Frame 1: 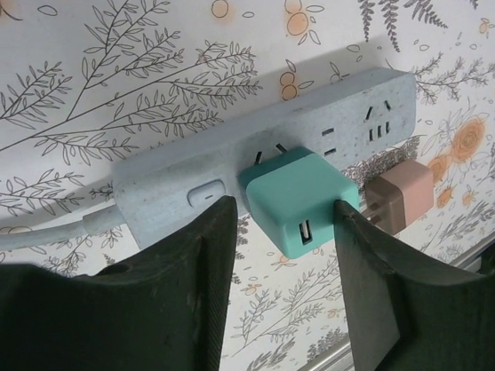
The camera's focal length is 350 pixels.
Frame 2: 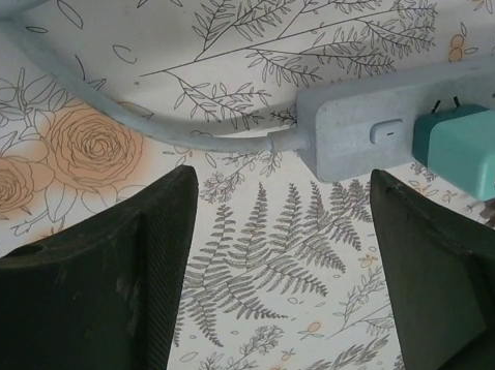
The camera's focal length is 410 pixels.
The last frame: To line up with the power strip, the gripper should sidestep right.
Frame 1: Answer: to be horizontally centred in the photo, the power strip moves right.
